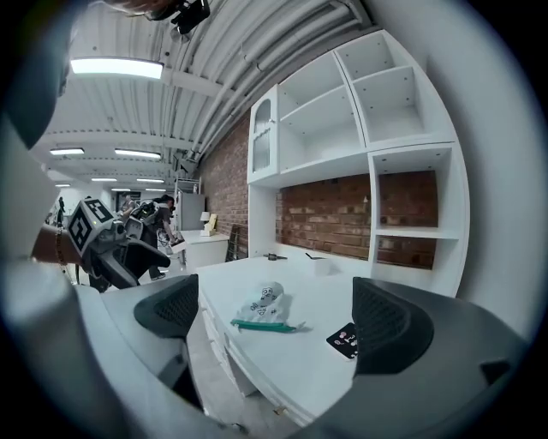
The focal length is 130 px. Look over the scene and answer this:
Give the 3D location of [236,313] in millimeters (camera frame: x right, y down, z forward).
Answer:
(-111, 286, 328)

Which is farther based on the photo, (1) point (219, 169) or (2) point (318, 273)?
(1) point (219, 169)

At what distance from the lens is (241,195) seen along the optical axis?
157.0 centimetres

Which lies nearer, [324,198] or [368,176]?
[368,176]

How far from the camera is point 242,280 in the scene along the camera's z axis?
1.792 feet

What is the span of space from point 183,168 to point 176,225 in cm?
187.8

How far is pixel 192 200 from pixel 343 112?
2.887 meters

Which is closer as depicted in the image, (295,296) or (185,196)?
(295,296)

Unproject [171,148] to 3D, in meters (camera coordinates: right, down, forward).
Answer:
(-2.900, -1.946, 2.858)

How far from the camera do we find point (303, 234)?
90.4 centimetres

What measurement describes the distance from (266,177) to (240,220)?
1.005 m

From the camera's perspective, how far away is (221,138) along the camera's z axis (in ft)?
7.219

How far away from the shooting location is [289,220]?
3.271 ft

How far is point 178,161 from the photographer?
318.9cm

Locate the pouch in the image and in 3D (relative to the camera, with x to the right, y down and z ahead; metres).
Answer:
(265, 300), at (-0.028, 0.260, 0.365)

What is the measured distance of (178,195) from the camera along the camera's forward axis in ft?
7.738

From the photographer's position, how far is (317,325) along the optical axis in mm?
280

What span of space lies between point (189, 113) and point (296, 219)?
2.741 m
